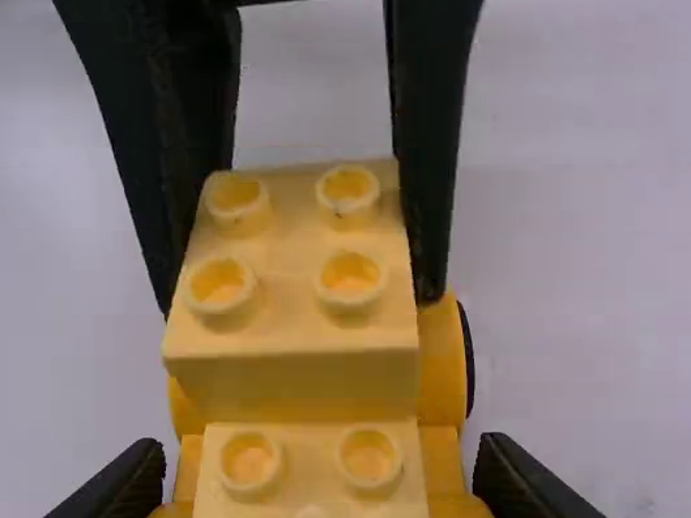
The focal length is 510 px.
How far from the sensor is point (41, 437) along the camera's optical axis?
0.388ft

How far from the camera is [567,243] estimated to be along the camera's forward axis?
15.3cm

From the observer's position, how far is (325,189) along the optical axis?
0.251 feet

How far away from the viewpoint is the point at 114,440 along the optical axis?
11.7cm

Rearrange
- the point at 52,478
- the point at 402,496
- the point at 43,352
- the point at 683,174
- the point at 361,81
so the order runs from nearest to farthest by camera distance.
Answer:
1. the point at 402,496
2. the point at 52,478
3. the point at 43,352
4. the point at 683,174
5. the point at 361,81

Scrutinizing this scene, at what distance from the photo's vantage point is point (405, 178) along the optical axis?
2.82 inches

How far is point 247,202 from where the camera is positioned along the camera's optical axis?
0.078 metres

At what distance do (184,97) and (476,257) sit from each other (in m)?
0.092

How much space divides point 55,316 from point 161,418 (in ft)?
0.165

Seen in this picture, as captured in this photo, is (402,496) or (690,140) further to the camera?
(690,140)

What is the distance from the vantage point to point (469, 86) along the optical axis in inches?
8.46

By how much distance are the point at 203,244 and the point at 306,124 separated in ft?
0.452

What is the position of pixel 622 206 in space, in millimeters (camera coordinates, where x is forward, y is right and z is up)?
(162, 86, 16)

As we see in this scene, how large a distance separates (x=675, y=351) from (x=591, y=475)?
0.042 metres

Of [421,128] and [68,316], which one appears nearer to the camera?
[421,128]

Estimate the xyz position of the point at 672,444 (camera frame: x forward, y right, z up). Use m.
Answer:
(0.112, 0.071, -0.040)

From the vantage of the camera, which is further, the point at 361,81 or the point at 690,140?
the point at 361,81

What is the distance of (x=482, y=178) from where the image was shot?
0.574 ft

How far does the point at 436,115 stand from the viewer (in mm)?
69

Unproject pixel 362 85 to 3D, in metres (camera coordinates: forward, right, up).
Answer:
(0.220, 0.007, 0.073)

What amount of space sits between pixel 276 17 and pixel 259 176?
0.731ft

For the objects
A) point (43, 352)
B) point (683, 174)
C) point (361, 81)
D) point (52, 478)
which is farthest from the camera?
point (361, 81)

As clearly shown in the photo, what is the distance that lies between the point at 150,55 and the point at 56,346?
10.1cm
